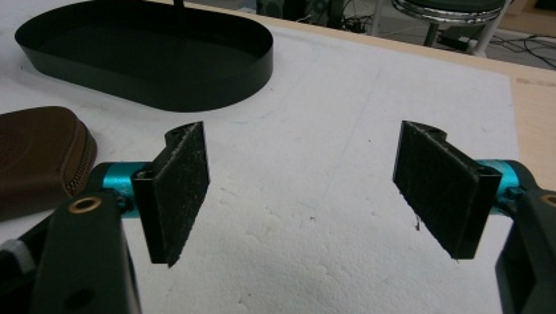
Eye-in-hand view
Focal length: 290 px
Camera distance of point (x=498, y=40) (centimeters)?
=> About 174.7 centimeters.
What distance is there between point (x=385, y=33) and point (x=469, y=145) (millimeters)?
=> About 1916 millimeters.
